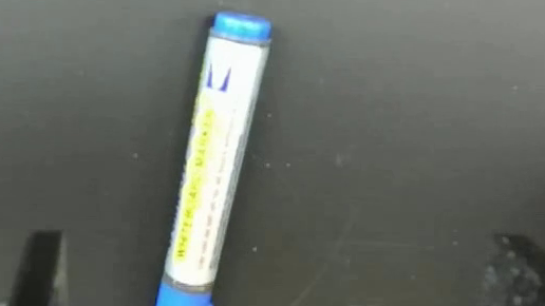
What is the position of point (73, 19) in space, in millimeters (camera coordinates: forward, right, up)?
(238, -63, 42)

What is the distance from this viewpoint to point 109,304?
273 mm

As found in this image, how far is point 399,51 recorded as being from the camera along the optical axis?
0.265 metres

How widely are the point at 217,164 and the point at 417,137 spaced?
73mm

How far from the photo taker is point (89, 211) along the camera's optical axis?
0.853 ft

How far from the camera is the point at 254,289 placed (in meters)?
0.283

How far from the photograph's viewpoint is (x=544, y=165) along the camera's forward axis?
0.952 ft

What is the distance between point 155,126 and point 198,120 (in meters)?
0.019

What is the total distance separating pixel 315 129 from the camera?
0.878ft

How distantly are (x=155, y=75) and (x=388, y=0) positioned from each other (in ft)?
0.255

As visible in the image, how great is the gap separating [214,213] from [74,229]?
0.051m

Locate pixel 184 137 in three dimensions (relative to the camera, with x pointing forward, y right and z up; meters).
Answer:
(0.259, -0.030, 0.005)

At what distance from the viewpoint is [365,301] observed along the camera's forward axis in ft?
0.964

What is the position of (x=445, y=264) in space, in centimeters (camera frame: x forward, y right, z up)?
(29.5, 6.1, -4.1)

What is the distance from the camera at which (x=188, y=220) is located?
9.91 inches

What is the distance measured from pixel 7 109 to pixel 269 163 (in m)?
0.090

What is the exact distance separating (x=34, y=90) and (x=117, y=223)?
0.180 ft

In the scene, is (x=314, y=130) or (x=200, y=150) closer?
(x=200, y=150)

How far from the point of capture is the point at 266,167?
26.9 centimetres
